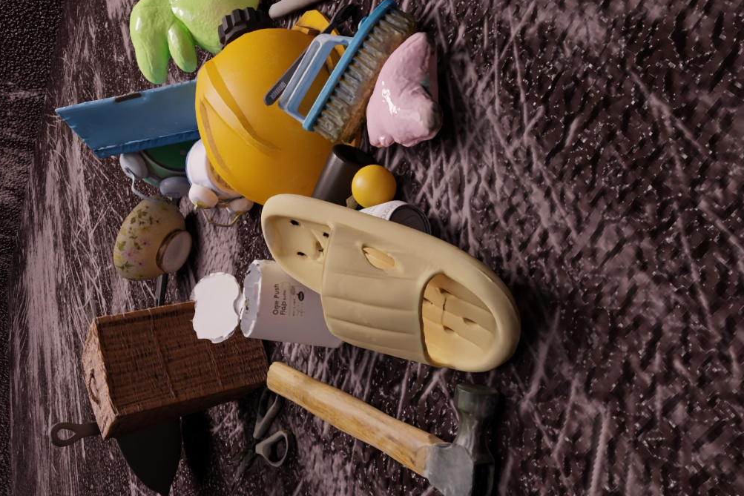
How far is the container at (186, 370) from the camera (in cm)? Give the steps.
Edges: (88, 397), (263, 343)
True size parallel to the image plane ≈ 21.5 cm
Size in pixels = √((263 − 88)² + (397 − 343)²) = 183 px
Focal length ≈ 680 px
Depth = focal length × true size / size in pixels = 680 × 21.5 / 183 = 79.9 cm
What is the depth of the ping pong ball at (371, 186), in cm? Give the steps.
Edges: (351, 186), (396, 186)
True size parallel to the image plane ≈ 4.1 cm
Size in pixels = 396 − 351 = 45 px
Depth = focal length × true size / size in pixels = 680 × 4.1 / 45 = 62.0 cm
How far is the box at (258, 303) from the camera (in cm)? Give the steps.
Edges: (196, 334), (341, 340)
True size parallel to the image plane ≈ 14.3 cm
Size in pixels = √((341 − 196)² + (340 − 334)²) = 145 px
Depth = focal length × true size / size in pixels = 680 × 14.3 / 145 = 67.1 cm
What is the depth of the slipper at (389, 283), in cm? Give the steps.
Edges: (265, 242), (520, 323)
True size parallel to the image plane ≈ 20.7 cm
Size in pixels = √((520 − 265)² + (323 − 242)²) = 268 px
Depth = focal length × true size / size in pixels = 680 × 20.7 / 268 = 52.5 cm
